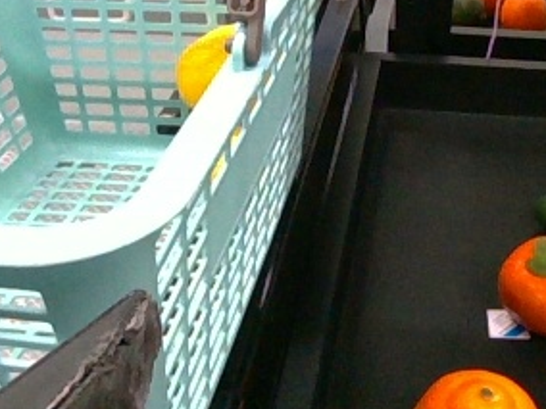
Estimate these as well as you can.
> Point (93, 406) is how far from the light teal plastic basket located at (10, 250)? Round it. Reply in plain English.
About 0.14 meters, straight-line.
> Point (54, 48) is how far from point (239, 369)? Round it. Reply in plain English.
About 0.29 meters, straight-line.
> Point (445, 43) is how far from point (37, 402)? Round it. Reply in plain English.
About 0.95 meters, straight-line.
